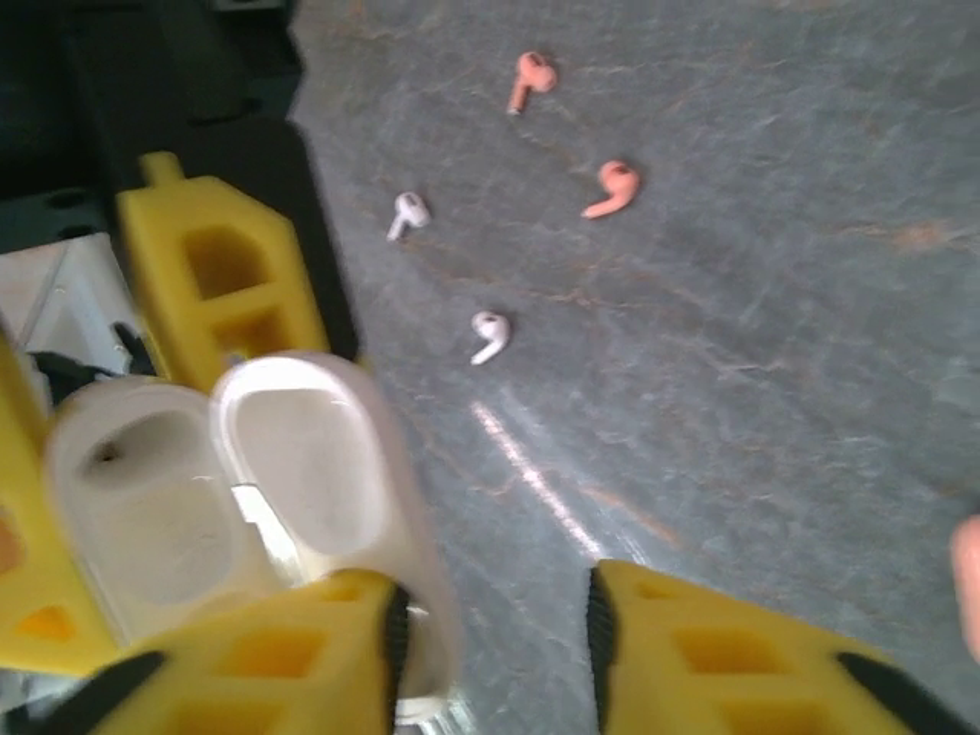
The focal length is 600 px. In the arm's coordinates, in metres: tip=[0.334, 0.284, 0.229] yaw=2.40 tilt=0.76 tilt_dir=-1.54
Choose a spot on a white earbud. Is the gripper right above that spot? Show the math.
White earbud: at (492, 325)
Spot straight below the gripper: (498, 587)
Gap right in the image ≈ -0.134 m
Gap up in the image ≈ 0.072 m
Image right, in the arm's axes = (cos(yaw), sin(yaw)) = (cos(2.40), sin(2.40)) = (-0.737, 0.675)
Image up, in the arm's axes = (-sin(yaw), cos(yaw)) = (-0.675, -0.737)
Move = gap right * image right + gap up * image up = -0.134 * (-0.737, 0.675) + 0.072 * (-0.675, -0.737) = (0.050, -0.144) m
New position = tip + move = (0.334, 0.284) + (0.050, -0.144) = (0.384, 0.140) m
Length of the move = sqrt(0.050^2 + (-0.144)^2) = 0.152 m
Lined up (within 0.02 m)? 0.152 >= 0.02, so no
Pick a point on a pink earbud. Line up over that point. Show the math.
Pink earbud: at (617, 176)
Spot straight below the gripper: (498, 587)
Gap right in the image ≈ -0.058 m (measured in the arm's xy plane; from this camera angle, the point appears right of the landing spot)
Gap up in the image ≈ 0.140 m
Image right, in the arm's axes = (cos(yaw), sin(yaw)) = (cos(2.40), sin(2.40)) = (-0.737, 0.675)
Image up, in the arm's axes = (-sin(yaw), cos(yaw)) = (-0.675, -0.737)
Move = gap right * image right + gap up * image up = -0.058 * (-0.737, 0.675) + 0.140 * (-0.675, -0.737) = (-0.052, -0.142) m
New position = tip + move = (0.334, 0.284) + (-0.052, -0.142) = (0.282, 0.142) m
Length of the move = sqrt((-0.052)^2 + (-0.142)^2) = 0.151 m
Lined up before the move (within 0.02 m)? 0.151 >= 0.02, so no
